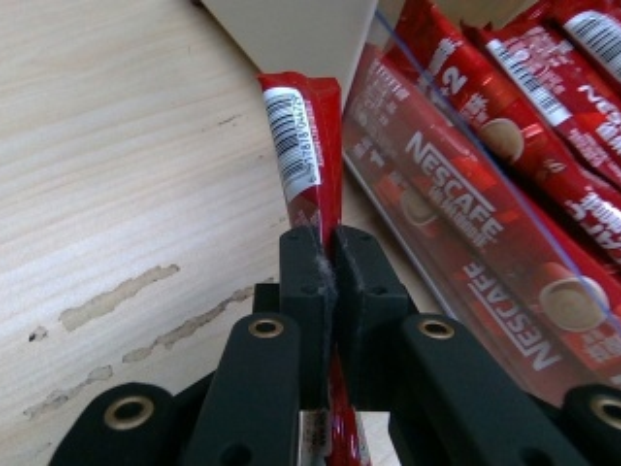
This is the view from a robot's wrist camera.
- Where in the image can you see a coffee stick?
- x=303, y=146
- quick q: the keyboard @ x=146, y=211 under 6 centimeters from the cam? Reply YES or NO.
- I don't see a keyboard.
